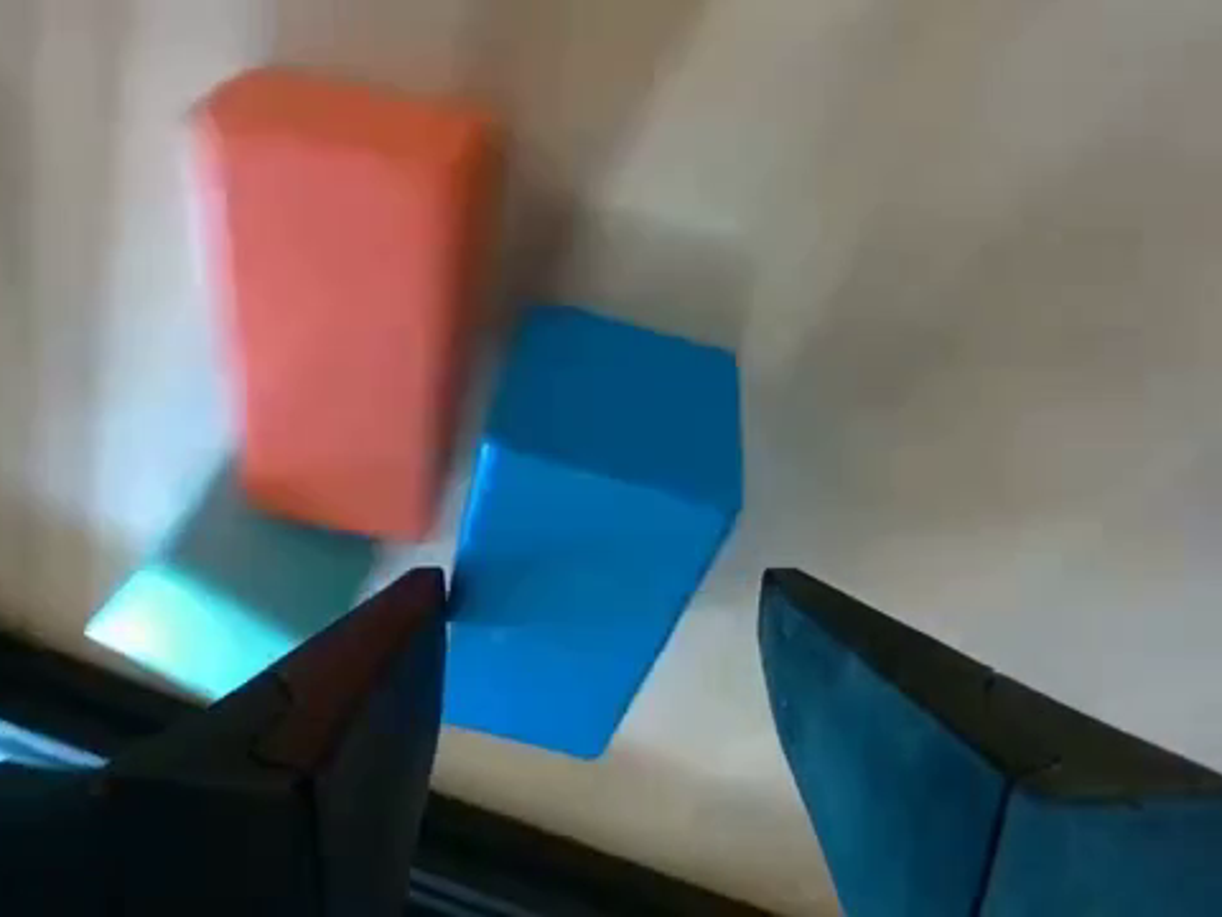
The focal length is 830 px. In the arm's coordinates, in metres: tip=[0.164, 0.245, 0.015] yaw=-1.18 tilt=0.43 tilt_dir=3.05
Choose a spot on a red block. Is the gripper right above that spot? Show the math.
Red block: at (342, 291)
Where the gripper would land: (613, 609)
Offset right in the picture ≈ -0.038 m
Offset up in the picture ≈ 0.036 m
Picture right, in the arm's axes = (cos(yaw), sin(yaw)) = (cos(-1.18), sin(-1.18)) = (0.381, -0.925)
Picture up, in the arm's axes = (-sin(yaw), cos(yaw)) = (0.925, 0.381)
Move = offset right × picture right + offset up × picture up = -0.038 × (0.381, -0.925) + 0.036 × (0.925, 0.381) = (0.019, 0.049) m
Goal = tip + move = (0.164, 0.245) + (0.019, 0.049) = (0.183, 0.294) m
Distance to move = √(0.019² + 0.049²) = 0.053 m
Lined up (within 0.02 m)? 0.053 ≥ 0.02, so no
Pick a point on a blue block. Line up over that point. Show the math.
Blue block: at (594, 520)
Where the gripper would land: (613, 609)
Offset right in the picture ≈ -0.004 m
Offset up in the picture ≈ 0.016 m
Picture right, in the arm's axes = (cos(yaw), sin(yaw)) = (cos(-1.18), sin(-1.18)) = (0.381, -0.925)
Picture up, in the arm's axes = (-sin(yaw), cos(yaw)) = (0.925, 0.381)
Move = offset right × picture right + offset up × picture up = -0.004 × (0.381, -0.925) + 0.016 × (0.925, 0.381) = (0.013, 0.010) m
Goal = tip + move = (0.164, 0.245) + (0.013, 0.010) = (0.177, 0.255) m
Distance to move = √(0.013² + 0.010²) = 0.016 m
Lined up to begin with (within 0.02 m)? 0.016 < 0.02, so yes
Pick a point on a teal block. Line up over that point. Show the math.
Teal block: at (215, 612)
Where the gripper would land: (613, 609)
Offset right in the picture ≈ -0.059 m
Offset up in the picture ≈ -0.010 m
Picture right, in the arm's axes = (cos(yaw), sin(yaw)) = (cos(-1.18), sin(-1.18)) = (0.381, -0.925)
Picture up, in the arm's axes = (-sin(yaw), cos(yaw)) = (0.925, 0.381)
Move = offset right × picture right + offset up × picture up = -0.059 × (0.381, -0.925) + (-0.010) × (0.925, 0.381) = (-0.032, 0.051) m
Goal = tip + move = (0.164, 0.245) + (-0.032, 0.051) = (0.132, 0.296) m
Distance to move = √((-0.032)² + 0.051²) = 0.060 m
Lined up to begin with (within 0.02 m)? 0.060 ≥ 0.02, so no
